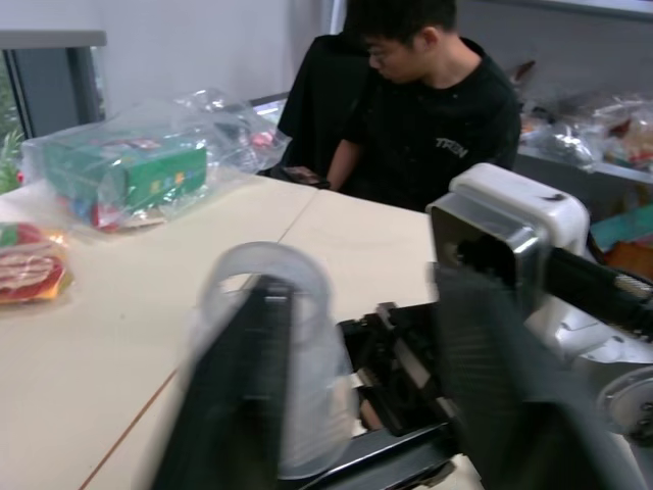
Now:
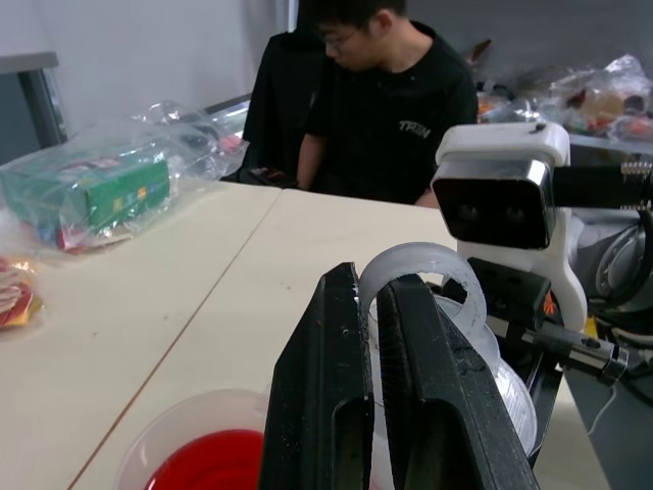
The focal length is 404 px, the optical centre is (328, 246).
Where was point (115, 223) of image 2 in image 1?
[151, 205]
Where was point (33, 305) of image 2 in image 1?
[63, 280]
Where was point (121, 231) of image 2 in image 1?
[156, 214]
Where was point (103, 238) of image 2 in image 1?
[137, 219]
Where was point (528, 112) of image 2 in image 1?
[568, 138]
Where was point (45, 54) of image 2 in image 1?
[95, 32]
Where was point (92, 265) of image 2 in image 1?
[124, 246]
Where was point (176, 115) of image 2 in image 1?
[220, 104]
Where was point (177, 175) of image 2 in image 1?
[216, 163]
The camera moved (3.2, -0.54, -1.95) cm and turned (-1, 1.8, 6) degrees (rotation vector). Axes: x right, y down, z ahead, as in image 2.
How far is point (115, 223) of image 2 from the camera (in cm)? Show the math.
In image 1: (151, 205)
Lens distortion: small
Without the rotation = (151, 205) rotated by (1, -1.8, -6) degrees = (132, 217)
Parallax in x = 132 - 115 = 17 px
Pixels from centre = 132 - 328 = -196 px
Depth = (focal length × move right - pixels from centre × move ahead) / parallax = (404 × 3.2 - (-196) × (-1.95)) / 17 = (1292.8 - 382.2) / 17 = 910.6 / 17 = 53.6 cm
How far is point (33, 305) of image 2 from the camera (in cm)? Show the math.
In image 1: (63, 280)
Lens distortion: too large to triangulate
Depth by eye ≈ 39.6 cm
